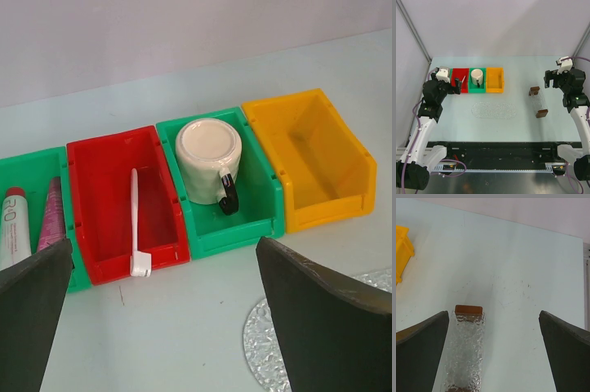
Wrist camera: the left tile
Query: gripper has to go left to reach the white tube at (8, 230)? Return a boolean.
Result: true
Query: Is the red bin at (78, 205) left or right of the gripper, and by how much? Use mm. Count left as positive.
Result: 105
